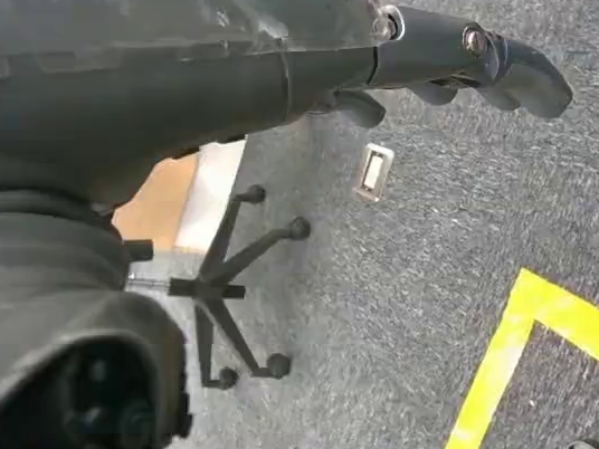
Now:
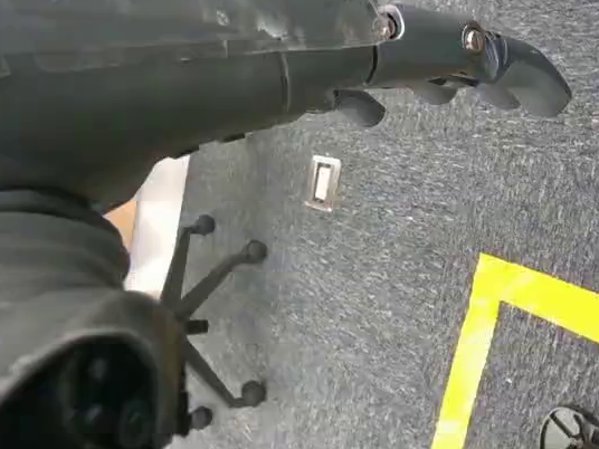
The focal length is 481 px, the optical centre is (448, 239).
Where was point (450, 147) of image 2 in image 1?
[507, 156]
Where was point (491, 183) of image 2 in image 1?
[543, 198]
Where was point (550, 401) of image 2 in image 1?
[571, 433]
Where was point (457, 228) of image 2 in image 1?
[502, 238]
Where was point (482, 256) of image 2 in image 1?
[523, 271]
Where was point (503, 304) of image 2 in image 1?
[537, 324]
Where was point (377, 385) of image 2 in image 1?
[397, 382]
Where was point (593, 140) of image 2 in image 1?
out of view
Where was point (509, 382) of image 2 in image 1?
[531, 404]
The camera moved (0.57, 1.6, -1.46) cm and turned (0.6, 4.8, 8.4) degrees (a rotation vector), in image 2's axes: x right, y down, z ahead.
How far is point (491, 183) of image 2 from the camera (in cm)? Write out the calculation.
Match in image 1: (543, 198)
Lens distortion: small
Without the rotation = (543, 198) rotated by (-0.6, -4.8, -8.4) degrees = (495, 193)
Shift in y = 193 - 183 = 10 px
Pixels from centre = 193 - 239 = -46 px
Depth = (focal length * move down - pixels from centre * move ahead) / shift = (481 * 1.6 - (-46) * (-1.46)) / 10 = (769.6 - 67.16) / 10 = 702.44 / 10 = 70.2 cm
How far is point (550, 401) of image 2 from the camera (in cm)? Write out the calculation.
Match in image 1: (571, 433)
Lens distortion: small
Without the rotation = (571, 433) rotated by (-0.6, -4.8, -8.4) degrees = (556, 418)
Shift in y = 418 - 401 = 17 px
Pixels from centre = 418 - 239 = 179 px
Depth = (focal length * move down - pixels from centre * move ahead) / shift = (481 * 1.6 - 179 * (-1.46)) / 17 = (769.6 - (-261.34)) / 17 = 1030.94 / 17 = 60.6 cm
